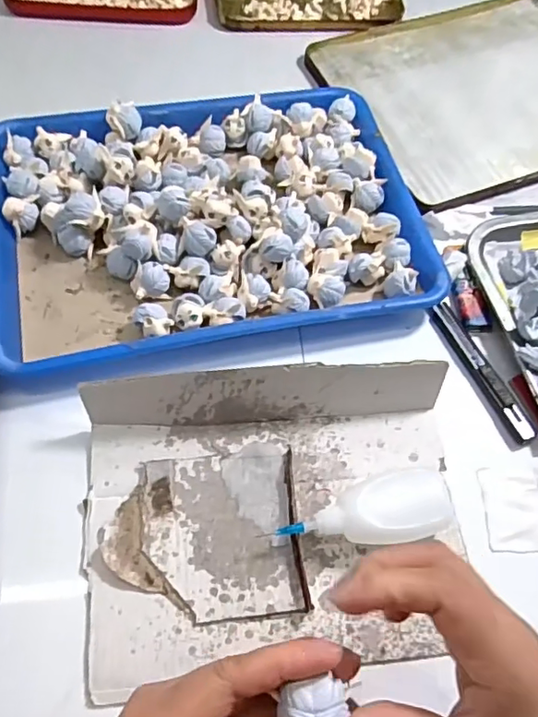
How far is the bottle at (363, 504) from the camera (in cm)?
33.8
